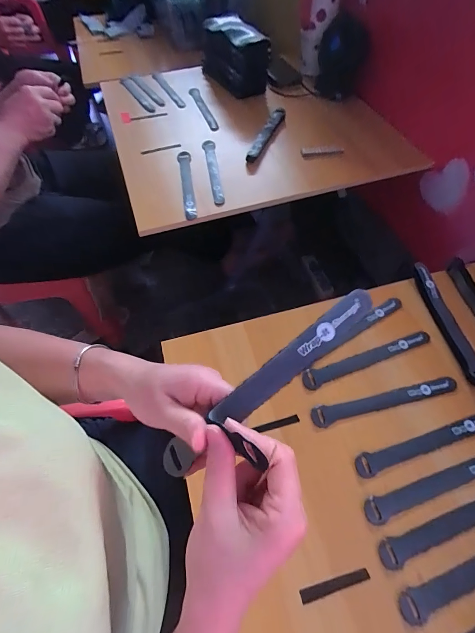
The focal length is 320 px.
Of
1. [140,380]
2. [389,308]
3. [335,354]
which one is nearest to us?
[140,380]

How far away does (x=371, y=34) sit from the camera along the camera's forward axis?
84.7cm

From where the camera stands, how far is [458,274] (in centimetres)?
53.5

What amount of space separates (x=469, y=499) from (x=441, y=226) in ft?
2.809

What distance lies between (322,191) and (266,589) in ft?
1.986

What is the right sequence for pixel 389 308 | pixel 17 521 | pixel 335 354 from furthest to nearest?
pixel 389 308, pixel 335 354, pixel 17 521

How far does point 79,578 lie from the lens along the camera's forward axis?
0.205 m

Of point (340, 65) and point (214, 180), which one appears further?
point (340, 65)

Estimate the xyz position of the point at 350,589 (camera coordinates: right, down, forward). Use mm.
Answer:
(111, 268, 315)

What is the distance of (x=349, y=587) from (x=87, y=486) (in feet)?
0.900

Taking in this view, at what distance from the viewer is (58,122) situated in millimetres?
779

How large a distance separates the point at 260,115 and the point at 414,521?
37.87 inches

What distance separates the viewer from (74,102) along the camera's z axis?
32.88 inches

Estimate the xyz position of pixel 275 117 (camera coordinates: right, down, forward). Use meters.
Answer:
(0.087, -0.456, 0.736)

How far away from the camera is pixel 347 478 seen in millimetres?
370

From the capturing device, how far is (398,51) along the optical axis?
86.3 centimetres

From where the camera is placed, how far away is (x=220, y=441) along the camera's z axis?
0.205 m

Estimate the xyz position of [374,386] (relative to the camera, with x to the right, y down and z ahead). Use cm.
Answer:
(18.2, 9.3, 42.7)

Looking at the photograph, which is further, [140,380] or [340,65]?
[340,65]

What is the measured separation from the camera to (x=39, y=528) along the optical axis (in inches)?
7.91

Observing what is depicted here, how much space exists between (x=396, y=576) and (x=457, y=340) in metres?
0.311

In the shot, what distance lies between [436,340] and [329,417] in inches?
8.07
